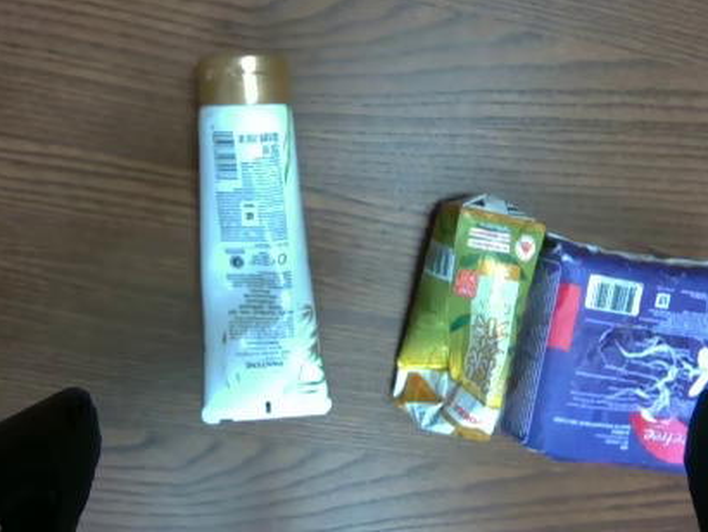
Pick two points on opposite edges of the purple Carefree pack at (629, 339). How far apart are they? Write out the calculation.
True size ≈ 12.1 cm
Edges: (608, 462), (644, 256)
Size in pixels = √((644 - 608)² + (462 - 256)²) = 209 px
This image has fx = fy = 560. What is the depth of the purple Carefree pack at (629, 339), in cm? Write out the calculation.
Depth = focal length · true size / size in pixels = 560 · 12.1 / 209 = 32.4 cm
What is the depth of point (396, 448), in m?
0.362
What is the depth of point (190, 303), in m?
0.335
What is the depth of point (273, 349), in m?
0.321
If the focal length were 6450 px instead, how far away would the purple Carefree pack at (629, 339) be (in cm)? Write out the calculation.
Depth = focal length · true size / size in pixels = 6450 · 12.1 / 209 = 373.4 cm
